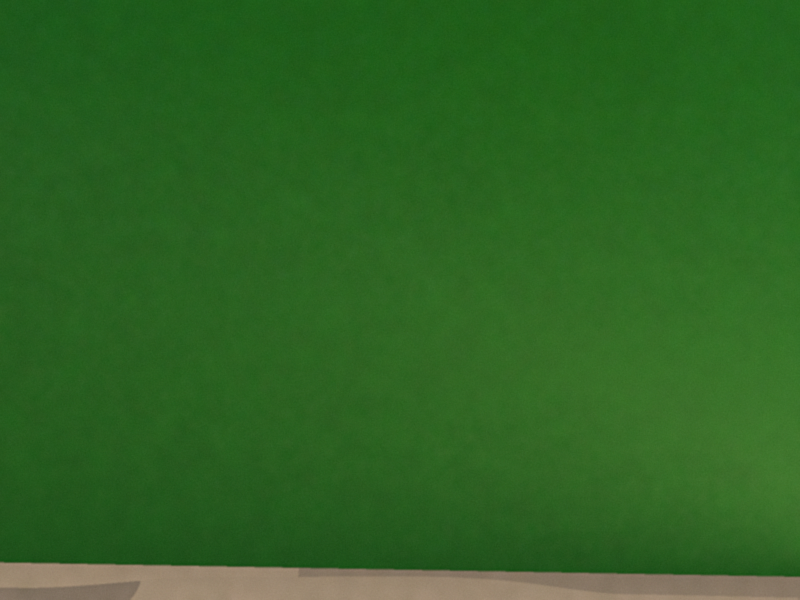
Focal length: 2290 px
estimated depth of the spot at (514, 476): 0.459 m.
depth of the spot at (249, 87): 0.437 m.
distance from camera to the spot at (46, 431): 0.457 m.
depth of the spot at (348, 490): 0.460 m.
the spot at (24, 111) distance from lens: 0.439 m.
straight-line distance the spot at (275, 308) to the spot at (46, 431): 0.053 m.
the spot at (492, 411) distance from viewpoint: 0.455 m.
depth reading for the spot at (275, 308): 0.449 m.
